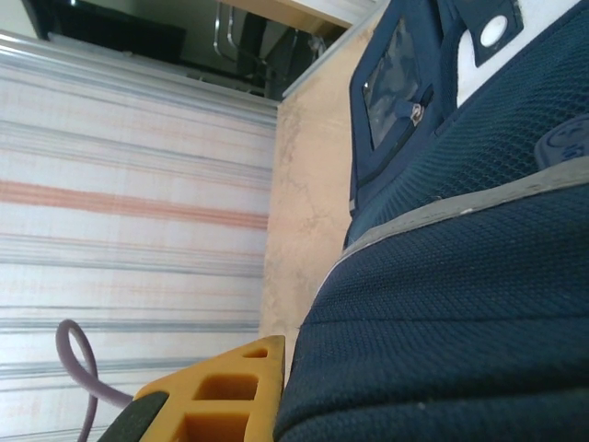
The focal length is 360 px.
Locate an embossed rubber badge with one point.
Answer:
(566, 147)

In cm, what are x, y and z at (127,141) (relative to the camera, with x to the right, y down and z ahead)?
(-32.3, -15.0, 68.4)

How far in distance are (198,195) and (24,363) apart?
41.3cm

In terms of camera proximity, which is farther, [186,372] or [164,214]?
[164,214]

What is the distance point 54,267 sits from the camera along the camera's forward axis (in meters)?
0.627

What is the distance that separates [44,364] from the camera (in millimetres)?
615

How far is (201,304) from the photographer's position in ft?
2.376

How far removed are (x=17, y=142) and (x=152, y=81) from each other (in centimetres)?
25.5

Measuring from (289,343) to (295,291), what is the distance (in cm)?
8.4

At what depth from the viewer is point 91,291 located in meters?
0.648

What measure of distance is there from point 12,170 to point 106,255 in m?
0.208

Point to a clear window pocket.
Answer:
(397, 84)

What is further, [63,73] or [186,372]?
[63,73]

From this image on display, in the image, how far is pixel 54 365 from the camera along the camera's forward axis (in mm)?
620

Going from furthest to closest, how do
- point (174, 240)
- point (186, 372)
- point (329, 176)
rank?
1. point (174, 240)
2. point (329, 176)
3. point (186, 372)

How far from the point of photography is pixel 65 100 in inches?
25.39

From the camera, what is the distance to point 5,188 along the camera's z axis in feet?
1.984

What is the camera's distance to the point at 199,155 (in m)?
0.737

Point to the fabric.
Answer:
[441, 323]

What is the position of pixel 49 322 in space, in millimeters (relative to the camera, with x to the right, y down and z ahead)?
(-430, 179, 620)
